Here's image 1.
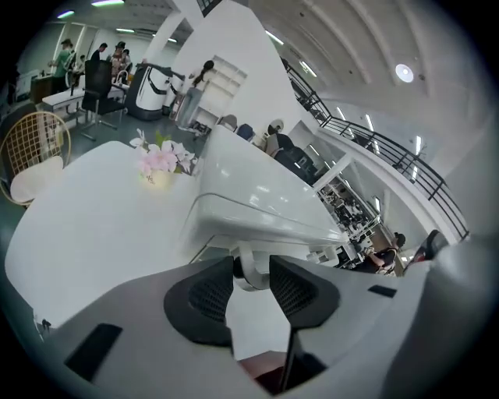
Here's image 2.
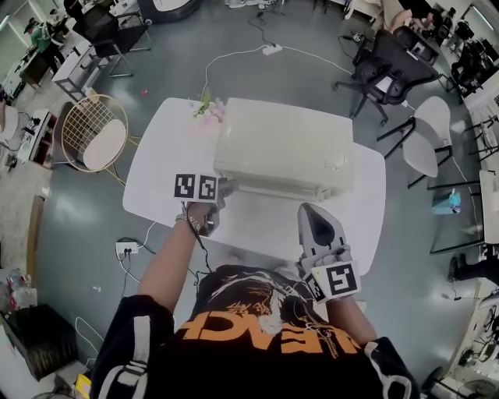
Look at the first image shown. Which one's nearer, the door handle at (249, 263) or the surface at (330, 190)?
the door handle at (249, 263)
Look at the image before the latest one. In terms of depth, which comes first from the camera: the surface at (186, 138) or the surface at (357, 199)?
the surface at (186, 138)
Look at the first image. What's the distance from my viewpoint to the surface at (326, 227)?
about 0.22m
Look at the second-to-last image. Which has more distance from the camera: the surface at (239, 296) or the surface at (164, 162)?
the surface at (239, 296)
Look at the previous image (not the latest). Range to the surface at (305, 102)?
about 3.56m
